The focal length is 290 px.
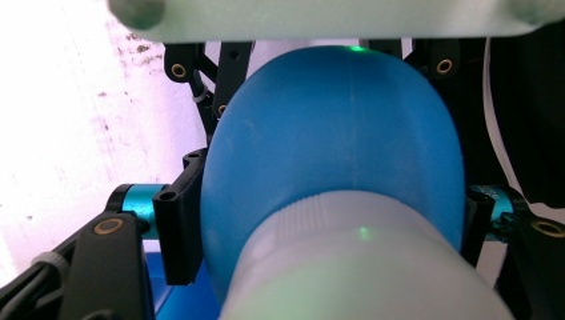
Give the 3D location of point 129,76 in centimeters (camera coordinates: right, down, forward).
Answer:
(-14.2, -7.8, 26.7)

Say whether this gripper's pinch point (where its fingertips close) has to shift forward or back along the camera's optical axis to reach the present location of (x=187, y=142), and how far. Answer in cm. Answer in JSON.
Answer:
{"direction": "forward", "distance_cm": 17.3}

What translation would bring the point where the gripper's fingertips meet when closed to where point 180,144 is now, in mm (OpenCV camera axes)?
(-111, -23, 173)

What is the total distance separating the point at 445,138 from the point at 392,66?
2.5 centimetres

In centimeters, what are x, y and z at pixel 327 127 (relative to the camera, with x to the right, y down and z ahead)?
(1.1, -0.8, 7.5)

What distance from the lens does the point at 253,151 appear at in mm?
79

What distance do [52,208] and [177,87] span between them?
8.00 inches

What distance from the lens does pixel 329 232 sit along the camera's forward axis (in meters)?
0.060

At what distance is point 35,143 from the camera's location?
292mm

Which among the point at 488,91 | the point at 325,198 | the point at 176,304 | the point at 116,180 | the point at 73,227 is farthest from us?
the point at 488,91

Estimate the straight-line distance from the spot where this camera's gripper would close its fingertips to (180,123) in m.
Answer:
0.203

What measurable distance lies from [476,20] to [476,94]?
0.364 m

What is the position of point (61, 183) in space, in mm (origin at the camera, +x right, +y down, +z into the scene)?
(-235, 25, 305)

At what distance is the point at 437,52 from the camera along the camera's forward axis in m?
0.097

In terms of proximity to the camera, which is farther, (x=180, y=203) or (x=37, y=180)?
(x=37, y=180)

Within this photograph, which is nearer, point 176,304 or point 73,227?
point 176,304

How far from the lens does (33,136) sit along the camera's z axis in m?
0.289

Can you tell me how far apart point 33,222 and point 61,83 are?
167 mm

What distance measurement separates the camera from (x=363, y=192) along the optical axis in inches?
2.89

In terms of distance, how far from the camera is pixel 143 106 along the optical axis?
275 mm

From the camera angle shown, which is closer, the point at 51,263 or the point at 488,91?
the point at 51,263

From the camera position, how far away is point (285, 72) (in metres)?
0.083

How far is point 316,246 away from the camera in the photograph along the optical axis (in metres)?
0.058

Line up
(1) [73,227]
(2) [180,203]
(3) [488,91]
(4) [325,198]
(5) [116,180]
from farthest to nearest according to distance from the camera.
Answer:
(3) [488,91] → (1) [73,227] → (5) [116,180] → (2) [180,203] → (4) [325,198]

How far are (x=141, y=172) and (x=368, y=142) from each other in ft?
0.918

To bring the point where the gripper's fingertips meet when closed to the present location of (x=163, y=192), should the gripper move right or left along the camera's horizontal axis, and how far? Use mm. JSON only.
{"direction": "left", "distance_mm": 50}

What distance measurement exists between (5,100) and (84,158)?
0.086m
